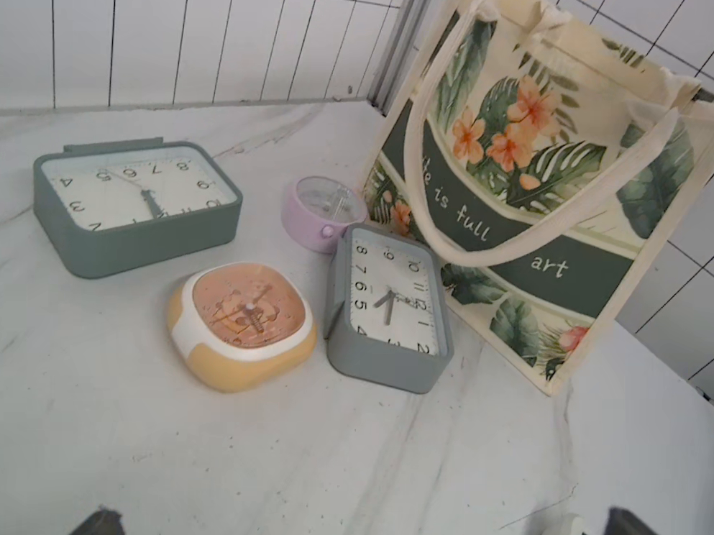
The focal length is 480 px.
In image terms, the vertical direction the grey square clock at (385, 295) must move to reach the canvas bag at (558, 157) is up.
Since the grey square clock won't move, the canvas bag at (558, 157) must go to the left in the image to meet it.
